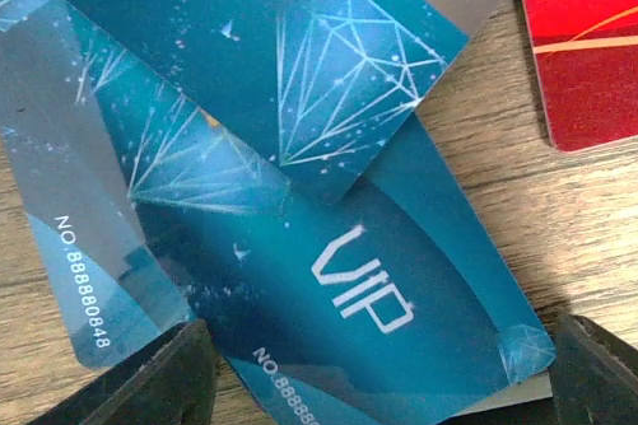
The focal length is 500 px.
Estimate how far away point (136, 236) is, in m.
0.090
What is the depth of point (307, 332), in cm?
9.2
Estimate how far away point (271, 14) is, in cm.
8.1
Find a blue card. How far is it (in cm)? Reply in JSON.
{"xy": [369, 314], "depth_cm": 9.1}
